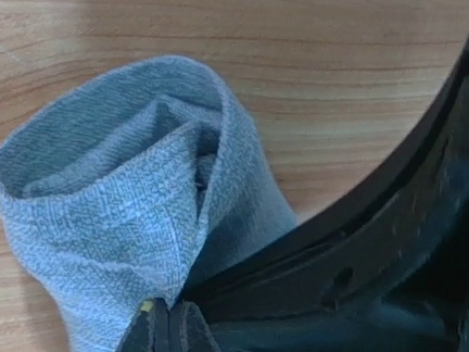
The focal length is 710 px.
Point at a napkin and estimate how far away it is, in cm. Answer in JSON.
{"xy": [148, 192], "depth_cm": 14.8}
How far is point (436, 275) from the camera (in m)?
0.114
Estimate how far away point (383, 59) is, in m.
0.200
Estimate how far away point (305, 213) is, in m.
0.214
